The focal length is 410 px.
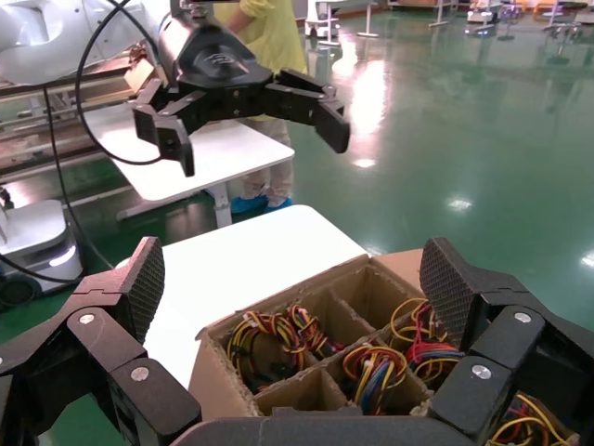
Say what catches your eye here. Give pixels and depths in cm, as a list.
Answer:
- box (304, 344): 44.1 cm

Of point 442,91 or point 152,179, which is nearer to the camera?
point 152,179

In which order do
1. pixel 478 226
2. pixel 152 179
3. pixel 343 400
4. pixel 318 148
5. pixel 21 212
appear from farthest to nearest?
pixel 318 148 > pixel 478 226 > pixel 21 212 > pixel 152 179 > pixel 343 400

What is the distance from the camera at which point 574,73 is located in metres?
4.206

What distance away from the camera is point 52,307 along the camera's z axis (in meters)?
1.547

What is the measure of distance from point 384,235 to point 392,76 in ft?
9.293

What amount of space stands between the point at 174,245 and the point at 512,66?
4671 mm

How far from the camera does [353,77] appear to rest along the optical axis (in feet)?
14.187

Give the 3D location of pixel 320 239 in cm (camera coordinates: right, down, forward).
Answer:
(5.7, 4.1, 102.9)

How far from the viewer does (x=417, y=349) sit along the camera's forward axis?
42.3 cm

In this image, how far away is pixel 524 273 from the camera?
1787 mm

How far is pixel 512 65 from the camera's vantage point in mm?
4530

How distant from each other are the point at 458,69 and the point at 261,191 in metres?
3.352

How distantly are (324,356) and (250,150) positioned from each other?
111.5 cm

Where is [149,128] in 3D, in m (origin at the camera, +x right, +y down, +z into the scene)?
(-0.100, -0.064, 0.267)

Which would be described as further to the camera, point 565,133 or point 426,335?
point 565,133

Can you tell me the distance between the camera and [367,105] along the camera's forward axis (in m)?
3.606

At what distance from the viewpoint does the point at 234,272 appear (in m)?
0.911
